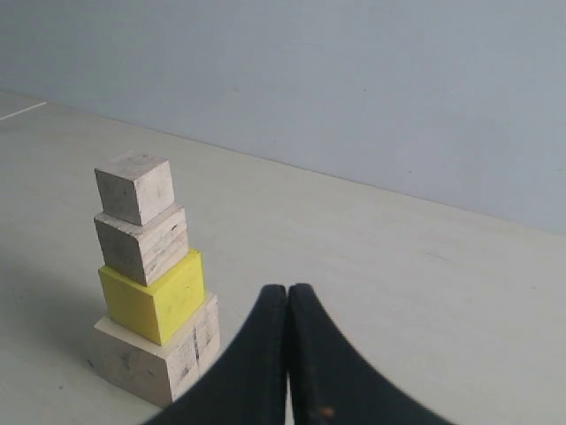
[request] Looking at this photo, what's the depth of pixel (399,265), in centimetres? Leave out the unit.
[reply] 59
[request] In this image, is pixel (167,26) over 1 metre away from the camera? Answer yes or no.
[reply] No
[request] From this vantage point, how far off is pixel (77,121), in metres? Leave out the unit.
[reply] 0.92
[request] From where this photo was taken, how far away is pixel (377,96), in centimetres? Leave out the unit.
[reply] 67
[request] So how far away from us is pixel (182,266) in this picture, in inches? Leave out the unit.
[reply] 14
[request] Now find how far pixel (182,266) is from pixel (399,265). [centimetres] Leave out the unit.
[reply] 33
